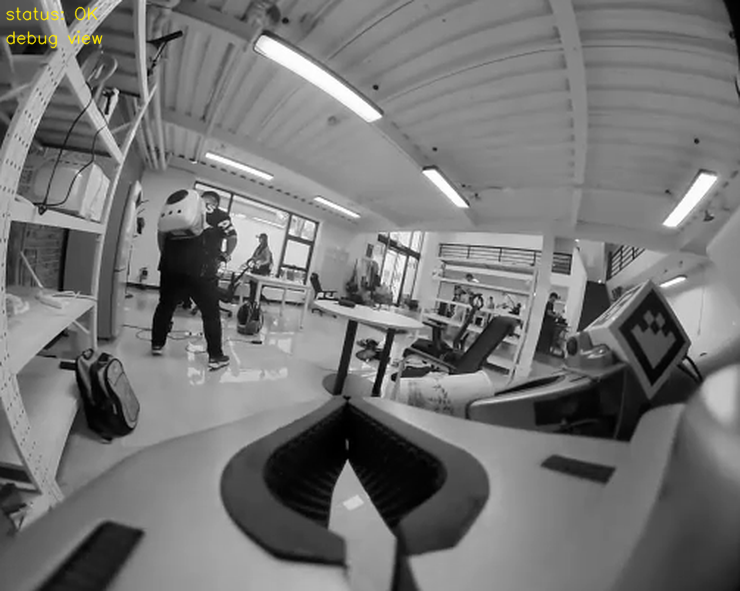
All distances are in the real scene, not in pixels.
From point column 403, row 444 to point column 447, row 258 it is 4.87 m.
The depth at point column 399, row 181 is 3.49 m.
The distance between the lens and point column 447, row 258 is 4.58 m.
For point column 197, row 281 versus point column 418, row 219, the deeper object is point column 418, row 219.
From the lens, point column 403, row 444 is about 0.07 m away.
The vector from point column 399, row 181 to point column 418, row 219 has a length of 1.59 m.
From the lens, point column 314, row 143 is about 2.74 m away.
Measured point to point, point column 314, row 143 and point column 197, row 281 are 2.53 m apart.
